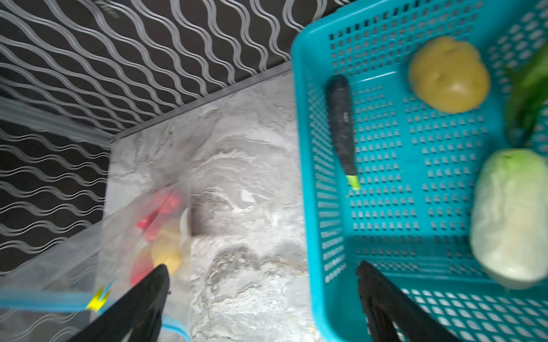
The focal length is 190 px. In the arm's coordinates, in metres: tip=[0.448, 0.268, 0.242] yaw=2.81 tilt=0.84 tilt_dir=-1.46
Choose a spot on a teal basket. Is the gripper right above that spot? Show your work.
Teal basket: at (398, 225)
Spot straight below the gripper: (312, 247)
Gap right in the image ~ 0.096 m
Gap up in the image ~ 0.020 m
Image right, in the arm's axes = (cos(yaw), sin(yaw)) = (cos(2.81), sin(2.81)) = (-0.946, 0.326)
Image up, in the arm's axes = (-sin(yaw), cos(yaw)) = (-0.326, -0.946)
Move = gap right * image right + gap up * image up = 0.096 * (-0.946, 0.326) + 0.020 * (-0.326, -0.946) = (-0.097, 0.012) m
Goal = tip + move = (0.448, 0.268) + (-0.097, 0.012) = (0.351, 0.280) m
Distance to move = sqrt((-0.097)**2 + 0.012**2) = 0.098 m
Lined up (within 0.02 m)? 0.098 >= 0.02, so no
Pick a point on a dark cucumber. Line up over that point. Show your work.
Dark cucumber: at (337, 88)
Spot straight below the gripper: (312, 247)
Gap right in the image ~ 0.041 m
Gap up in the image ~ 0.207 m
Image right, in the arm's axes = (cos(yaw), sin(yaw)) = (cos(2.81), sin(2.81)) = (-0.946, 0.326)
Image up, in the arm's axes = (-sin(yaw), cos(yaw)) = (-0.326, -0.946)
Move = gap right * image right + gap up * image up = 0.041 * (-0.946, 0.326) + 0.207 * (-0.326, -0.946) = (-0.106, -0.182) m
Goal = tip + move = (0.448, 0.268) + (-0.106, -0.182) = (0.342, 0.086) m
Distance to move = sqrt((-0.106)**2 + (-0.182)**2) = 0.211 m
Lined up already (within 0.02 m)? 0.211 >= 0.02, so no
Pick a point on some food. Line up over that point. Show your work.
Food: at (448, 76)
Spot straight below the gripper: (312, 247)
Gap right in the image ~ 0.162 m
Gap up in the image ~ 0.180 m
Image right, in the arm's axes = (cos(yaw), sin(yaw)) = (cos(2.81), sin(2.81)) = (-0.946, 0.326)
Image up, in the arm's axes = (-sin(yaw), cos(yaw)) = (-0.326, -0.946)
Move = gap right * image right + gap up * image up = 0.162 * (-0.946, 0.326) + 0.180 * (-0.326, -0.946) = (-0.212, -0.117) m
Goal = tip + move = (0.448, 0.268) + (-0.212, -0.117) = (0.236, 0.151) m
Distance to move = sqrt((-0.212)**2 + (-0.117)**2) = 0.242 m
Lined up already (within 0.02 m)? 0.242 >= 0.02, so no
